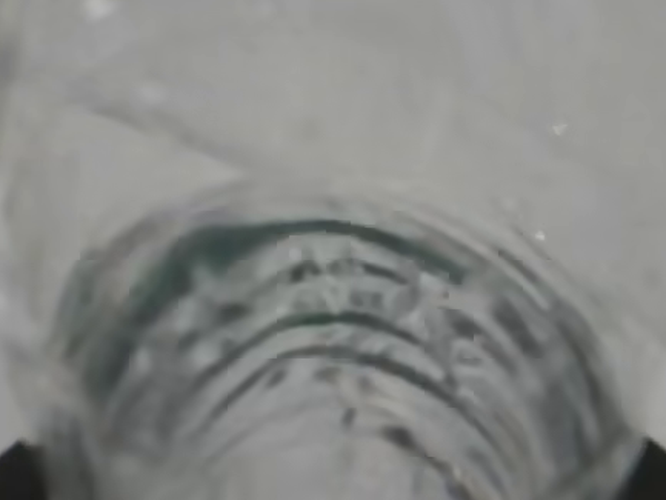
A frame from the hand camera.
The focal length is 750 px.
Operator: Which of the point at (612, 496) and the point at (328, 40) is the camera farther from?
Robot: point at (328, 40)
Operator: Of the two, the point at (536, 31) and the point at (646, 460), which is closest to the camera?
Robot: point at (646, 460)
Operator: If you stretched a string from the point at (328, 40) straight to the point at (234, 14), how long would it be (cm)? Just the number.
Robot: 5.1
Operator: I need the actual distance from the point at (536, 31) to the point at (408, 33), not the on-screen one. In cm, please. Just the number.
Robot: 6.4
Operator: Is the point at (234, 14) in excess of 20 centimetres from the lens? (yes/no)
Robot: yes
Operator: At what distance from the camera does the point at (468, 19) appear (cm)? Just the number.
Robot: 37.7
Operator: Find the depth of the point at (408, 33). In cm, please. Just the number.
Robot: 38.2
